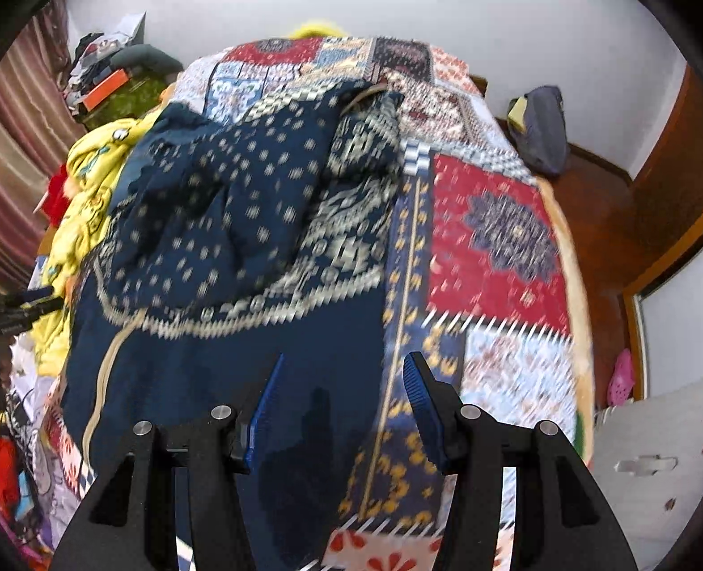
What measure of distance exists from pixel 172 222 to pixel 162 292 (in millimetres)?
88

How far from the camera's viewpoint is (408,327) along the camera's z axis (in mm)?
218

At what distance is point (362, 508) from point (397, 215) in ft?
0.844

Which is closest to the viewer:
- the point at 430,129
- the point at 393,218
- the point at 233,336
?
the point at 233,336

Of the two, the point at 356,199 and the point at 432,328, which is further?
the point at 356,199

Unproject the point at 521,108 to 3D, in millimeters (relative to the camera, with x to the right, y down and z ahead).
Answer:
(835, -864, 943)

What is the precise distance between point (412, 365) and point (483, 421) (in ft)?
0.137

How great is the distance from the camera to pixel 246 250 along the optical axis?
9.96 inches

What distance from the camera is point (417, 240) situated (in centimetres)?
25.2

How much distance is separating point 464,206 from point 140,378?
1.183 feet

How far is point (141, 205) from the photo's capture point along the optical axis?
24.1cm

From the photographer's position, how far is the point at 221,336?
208 millimetres

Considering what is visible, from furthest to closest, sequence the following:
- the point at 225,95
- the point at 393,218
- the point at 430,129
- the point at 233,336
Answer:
the point at 225,95, the point at 430,129, the point at 393,218, the point at 233,336

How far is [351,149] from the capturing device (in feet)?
0.890

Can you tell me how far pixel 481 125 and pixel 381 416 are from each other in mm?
516

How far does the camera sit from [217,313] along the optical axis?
221 millimetres

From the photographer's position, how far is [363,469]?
6.30 inches

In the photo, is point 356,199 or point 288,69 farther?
point 288,69

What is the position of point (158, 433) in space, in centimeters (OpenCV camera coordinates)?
(-6.0, 4.6, 6.1)

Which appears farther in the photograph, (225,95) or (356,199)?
(225,95)

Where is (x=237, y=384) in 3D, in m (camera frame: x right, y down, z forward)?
(-0.084, 0.074, 0.182)

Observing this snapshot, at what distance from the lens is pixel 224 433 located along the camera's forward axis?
6.6 centimetres

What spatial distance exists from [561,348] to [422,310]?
15.3 centimetres
